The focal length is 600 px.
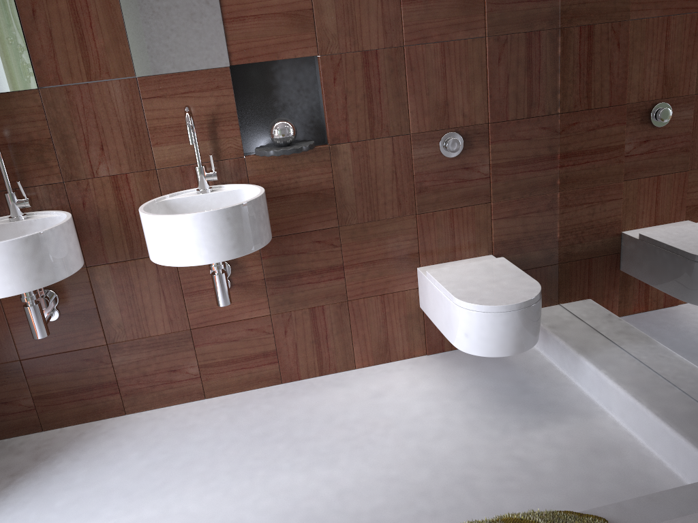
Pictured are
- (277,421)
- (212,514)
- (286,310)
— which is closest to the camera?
(212,514)

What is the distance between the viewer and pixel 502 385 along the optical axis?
2.33 m

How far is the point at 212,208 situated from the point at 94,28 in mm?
693

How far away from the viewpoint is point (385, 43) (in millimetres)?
2187

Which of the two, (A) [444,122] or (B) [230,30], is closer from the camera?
(B) [230,30]

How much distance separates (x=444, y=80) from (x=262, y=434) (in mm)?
1474

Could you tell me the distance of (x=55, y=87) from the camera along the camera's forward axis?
2.02 meters

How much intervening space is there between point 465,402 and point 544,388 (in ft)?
1.01

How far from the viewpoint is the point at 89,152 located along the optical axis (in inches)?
82.6

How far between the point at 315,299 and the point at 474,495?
0.98 m

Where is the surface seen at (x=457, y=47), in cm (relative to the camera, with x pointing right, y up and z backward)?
(40, 79, -224)

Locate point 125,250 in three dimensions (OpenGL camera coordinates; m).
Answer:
(-0.82, 0.04, -2.22)

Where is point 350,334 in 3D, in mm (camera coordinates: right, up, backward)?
(7, -302, -2515)

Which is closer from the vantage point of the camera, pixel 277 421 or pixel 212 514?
pixel 212 514

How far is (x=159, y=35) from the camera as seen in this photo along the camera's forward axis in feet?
6.65

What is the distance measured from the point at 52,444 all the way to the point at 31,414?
0.16 meters

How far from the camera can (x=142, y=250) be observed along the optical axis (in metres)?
2.24

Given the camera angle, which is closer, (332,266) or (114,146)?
(114,146)

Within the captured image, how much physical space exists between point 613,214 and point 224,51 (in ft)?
4.86

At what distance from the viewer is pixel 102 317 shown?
2283 mm

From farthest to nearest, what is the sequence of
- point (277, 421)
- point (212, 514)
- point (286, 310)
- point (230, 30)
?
point (286, 310) > point (277, 421) > point (230, 30) > point (212, 514)

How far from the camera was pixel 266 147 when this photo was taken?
2.22 metres

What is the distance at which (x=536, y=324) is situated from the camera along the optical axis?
81.6 inches
